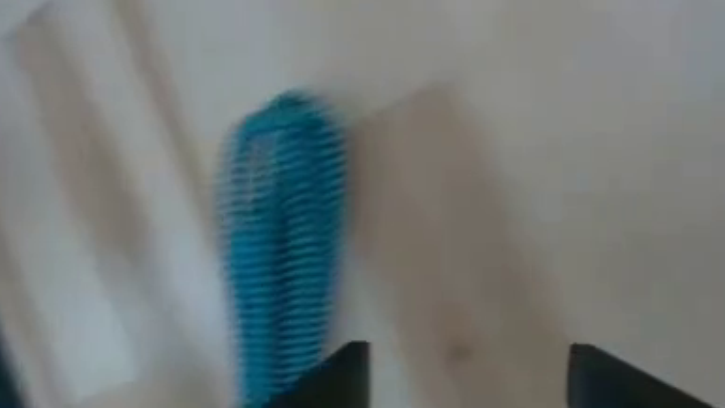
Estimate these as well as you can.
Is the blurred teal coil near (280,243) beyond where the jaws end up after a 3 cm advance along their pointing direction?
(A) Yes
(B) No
A

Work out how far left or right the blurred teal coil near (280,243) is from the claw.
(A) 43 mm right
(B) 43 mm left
B

